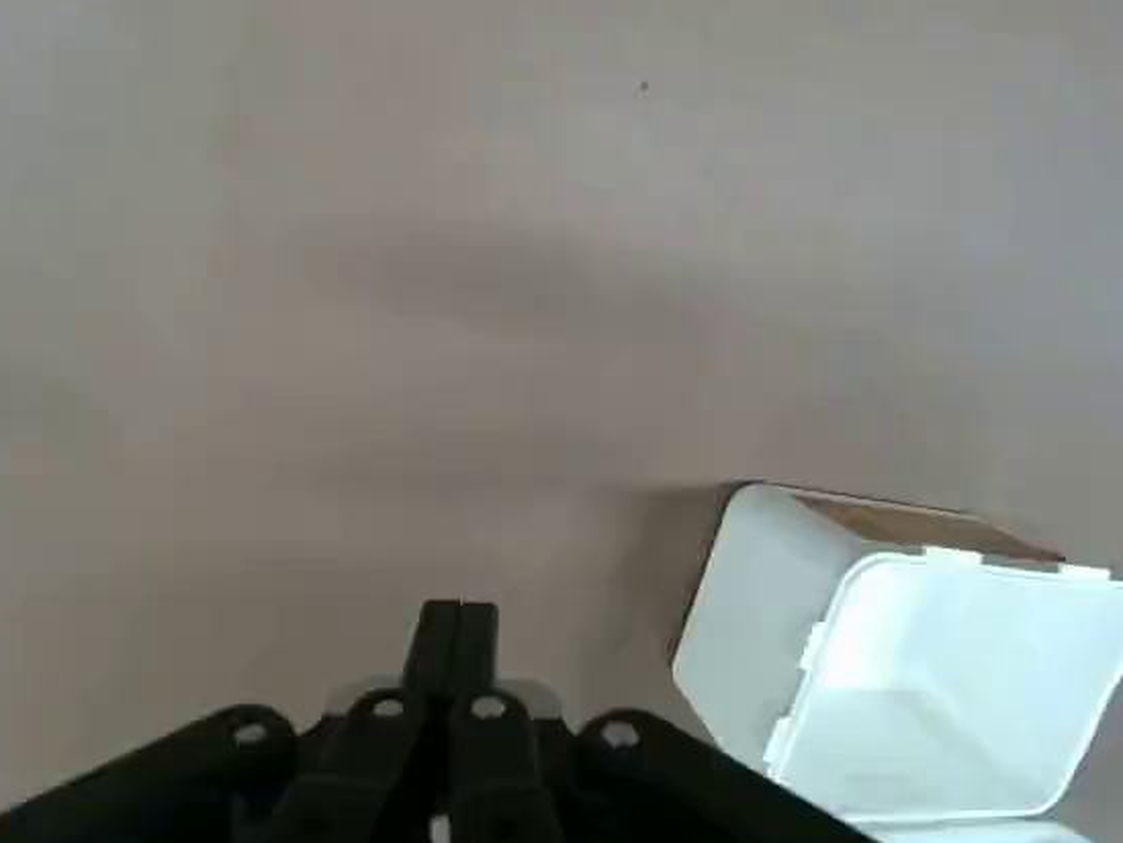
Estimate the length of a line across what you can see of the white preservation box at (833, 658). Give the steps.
Physical size ≈ 24.5 cm
Edge pixels: (687, 622), (1096, 725)
Size in pixels = √((1096 - 687)² + (725 - 622)²) = 422 px
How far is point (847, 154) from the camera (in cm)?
40.9
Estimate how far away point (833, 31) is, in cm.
38.7
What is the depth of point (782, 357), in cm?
43.3
